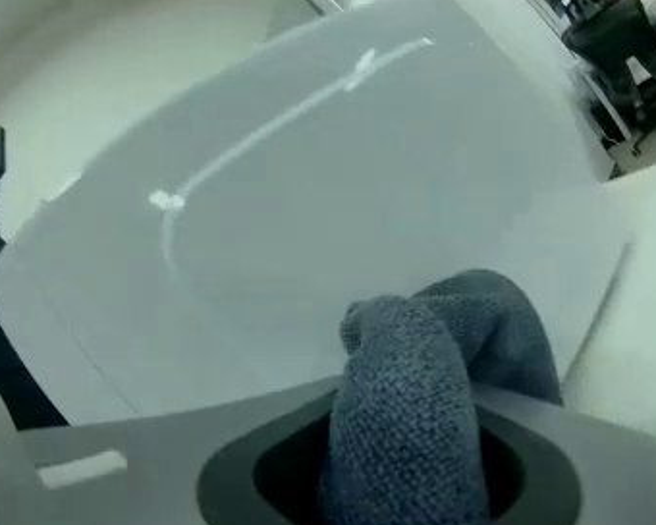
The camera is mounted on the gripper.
1. Tell me how far into the scene pixel <180, 43> sits, measured from the camera.
Close to 3.6 ft.
2. At what distance from the camera does pixel <537, 74> appear?
It's 4.2 ft away.
3. How far does pixel <550, 41> lie from the point of view of this shot?
4.6 ft.
4. Which of pixel <589, 95> and pixel <624, 51> is at the front, depth-wise?
Pixel <624, 51> is nearer the lens.
5. how far away is pixel <541, 10> from pixel <527, 58>
About 3.0 ft, straight-line.
6. Range to pixel <527, 58>?
Around 4.2 ft.
7. Give me the depth of pixel <541, 10>.
The depth is 4.7 ft.
8. distance pixel <624, 51> and pixel <180, 43>
~7.5 ft
